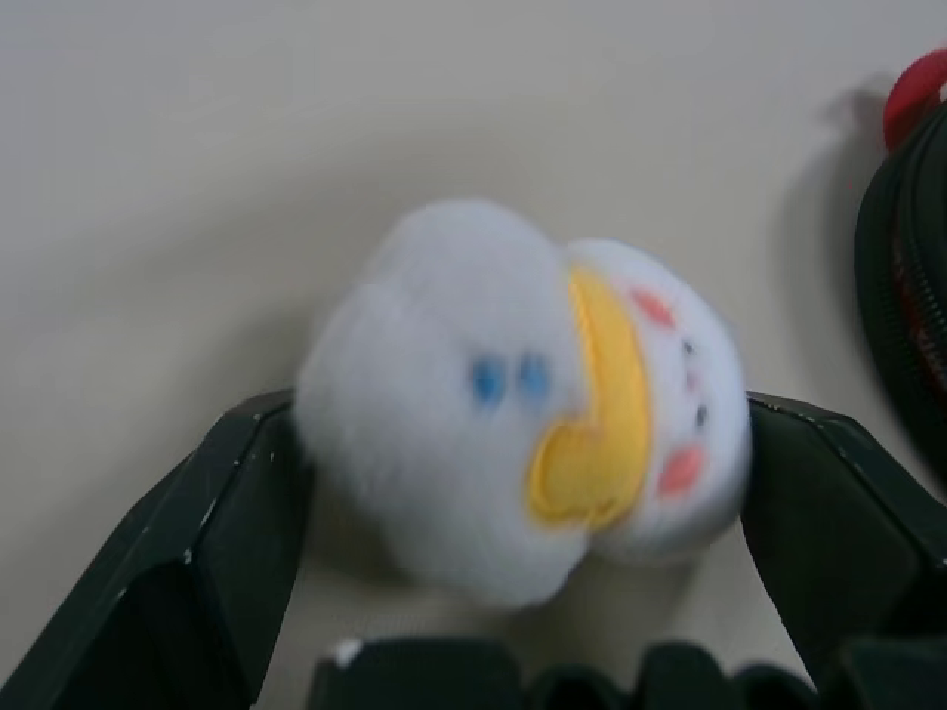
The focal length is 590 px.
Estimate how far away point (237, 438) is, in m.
0.07
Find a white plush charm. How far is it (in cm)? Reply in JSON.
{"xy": [521, 400], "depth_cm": 7.0}
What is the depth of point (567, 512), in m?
0.07
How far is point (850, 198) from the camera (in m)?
0.15
